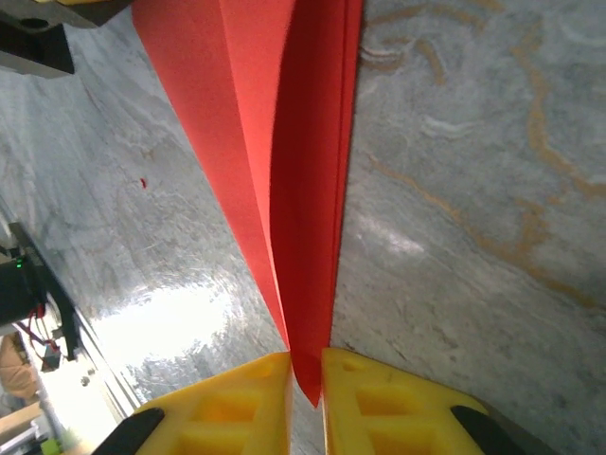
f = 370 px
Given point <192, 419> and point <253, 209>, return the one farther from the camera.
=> Point <253, 209>
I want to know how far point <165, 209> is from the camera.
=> 14.3 centimeters
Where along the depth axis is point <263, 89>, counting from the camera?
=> 7.9 centimeters
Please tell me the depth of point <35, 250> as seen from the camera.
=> 39.1 centimeters
